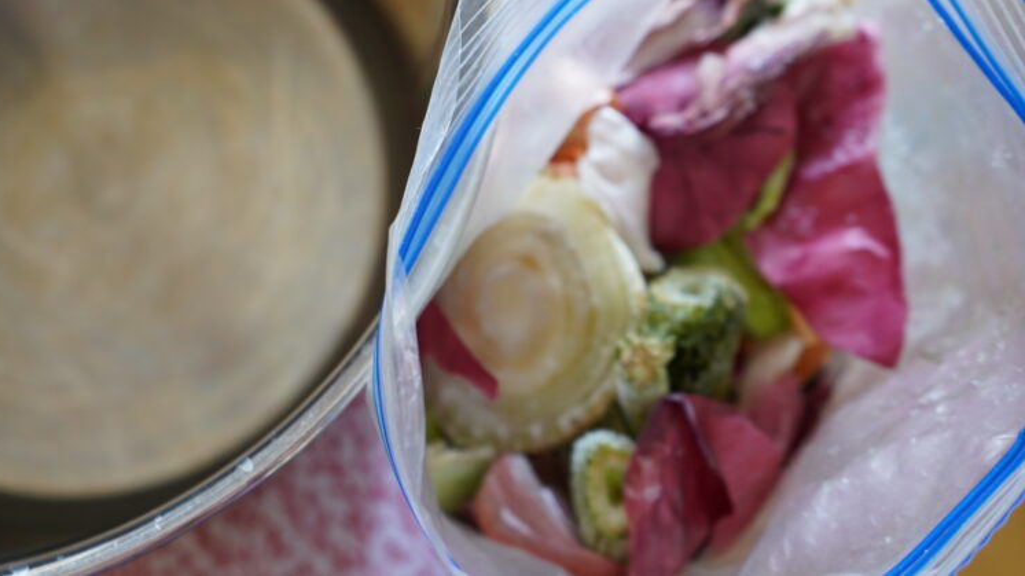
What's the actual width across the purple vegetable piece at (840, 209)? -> 0.039m
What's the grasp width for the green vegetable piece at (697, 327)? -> 0.026m
